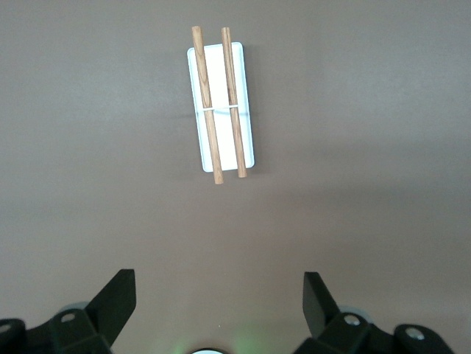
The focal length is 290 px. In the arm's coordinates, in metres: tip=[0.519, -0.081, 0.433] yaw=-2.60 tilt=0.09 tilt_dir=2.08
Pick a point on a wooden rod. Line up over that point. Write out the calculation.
Wooden rod: at (196, 31)
Spot straight below the gripper: (233, 173)
Error right in the image ≈ -0.046 m
Error up in the image ≈ 0.234 m
Image right, in the arm's axes = (cos(yaw), sin(yaw)) = (cos(-2.60), sin(-2.60)) = (-0.857, -0.516)
Image up, in the arm's axes = (-sin(yaw), cos(yaw)) = (0.516, -0.857)
Move = error right × image right + error up × image up = -0.046 × (-0.857, -0.516) + 0.234 × (0.516, -0.857) = (0.160, -0.177) m
New position = tip + move = (0.519, -0.081) + (0.160, -0.177) = (0.679, -0.258) m
Distance to move = √(0.160² + (-0.177)²) = 0.239 m
Lined up before moving (within 0.02 m)? 0.239 ≥ 0.02, so no
